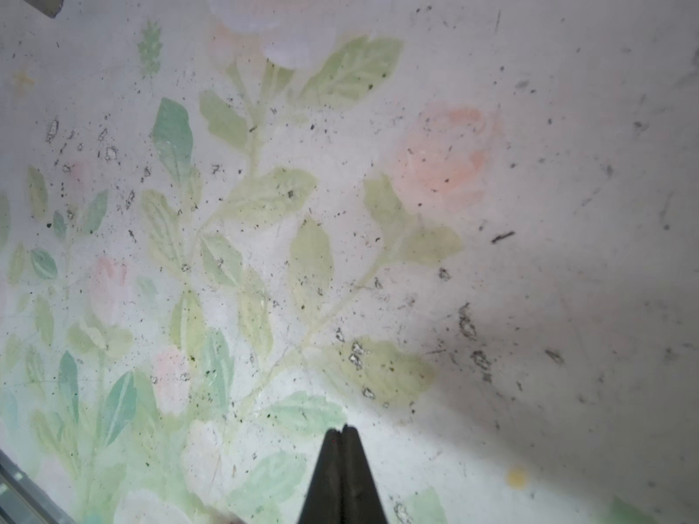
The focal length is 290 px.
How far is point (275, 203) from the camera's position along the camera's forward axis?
0.522 ft

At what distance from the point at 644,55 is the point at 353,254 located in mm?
129

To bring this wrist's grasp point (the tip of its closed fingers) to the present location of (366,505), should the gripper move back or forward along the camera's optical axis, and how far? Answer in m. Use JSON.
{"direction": "back", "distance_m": 0.030}

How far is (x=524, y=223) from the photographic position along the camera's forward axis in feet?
0.404

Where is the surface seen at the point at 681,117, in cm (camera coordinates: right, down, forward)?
(11.8, -4.8, 11.1)

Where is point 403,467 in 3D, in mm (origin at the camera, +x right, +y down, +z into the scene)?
(25, 88, 131)

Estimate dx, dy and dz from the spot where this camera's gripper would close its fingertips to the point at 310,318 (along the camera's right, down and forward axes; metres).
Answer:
(-0.016, -0.027, 0.057)

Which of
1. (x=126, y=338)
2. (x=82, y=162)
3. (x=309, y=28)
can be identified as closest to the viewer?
(x=309, y=28)

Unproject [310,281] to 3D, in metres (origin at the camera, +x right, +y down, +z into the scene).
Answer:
(-0.020, 0.010, 0.150)

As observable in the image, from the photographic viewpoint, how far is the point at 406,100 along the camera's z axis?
0.141m

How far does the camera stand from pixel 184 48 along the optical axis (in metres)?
0.185

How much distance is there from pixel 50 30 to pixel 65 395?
25.9cm

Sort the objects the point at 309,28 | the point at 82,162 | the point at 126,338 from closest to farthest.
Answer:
the point at 309,28, the point at 126,338, the point at 82,162

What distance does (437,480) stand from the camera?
126mm

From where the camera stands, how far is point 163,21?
0.627ft

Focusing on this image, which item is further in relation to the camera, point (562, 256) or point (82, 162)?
point (82, 162)

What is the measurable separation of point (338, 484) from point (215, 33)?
22.1 centimetres

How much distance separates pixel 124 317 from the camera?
0.189 m

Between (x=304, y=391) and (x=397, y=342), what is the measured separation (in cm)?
5.4

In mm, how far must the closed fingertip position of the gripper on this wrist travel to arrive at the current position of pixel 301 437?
66

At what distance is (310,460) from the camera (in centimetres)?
14.4

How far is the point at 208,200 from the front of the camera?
0.567 ft

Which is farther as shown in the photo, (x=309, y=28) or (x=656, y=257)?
(x=309, y=28)

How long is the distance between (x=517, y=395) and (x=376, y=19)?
0.563ft

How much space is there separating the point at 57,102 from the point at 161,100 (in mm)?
107

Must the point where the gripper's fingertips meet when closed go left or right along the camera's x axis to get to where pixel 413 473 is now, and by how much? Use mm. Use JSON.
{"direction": "right", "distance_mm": 33}

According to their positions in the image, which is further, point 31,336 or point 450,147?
point 31,336
